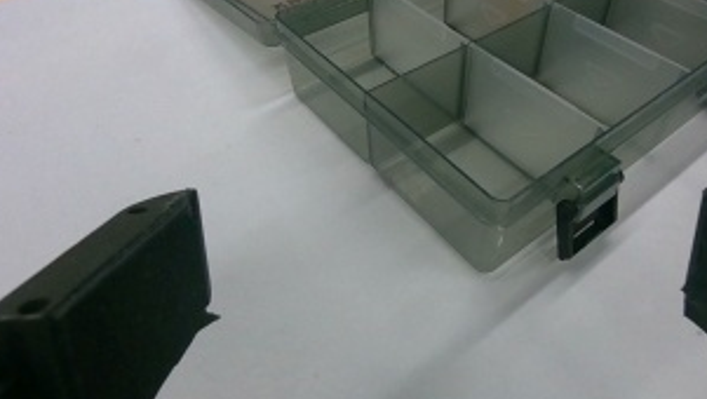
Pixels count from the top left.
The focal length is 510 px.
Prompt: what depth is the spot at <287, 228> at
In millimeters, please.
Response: 191 millimeters

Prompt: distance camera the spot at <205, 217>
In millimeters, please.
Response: 197 millimeters

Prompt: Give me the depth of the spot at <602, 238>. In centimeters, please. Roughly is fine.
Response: 18 centimeters

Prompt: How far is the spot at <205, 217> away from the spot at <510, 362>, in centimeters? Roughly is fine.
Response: 12 centimeters

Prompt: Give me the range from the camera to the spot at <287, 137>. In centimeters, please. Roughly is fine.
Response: 22 centimeters

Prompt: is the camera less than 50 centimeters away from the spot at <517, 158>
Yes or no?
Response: yes

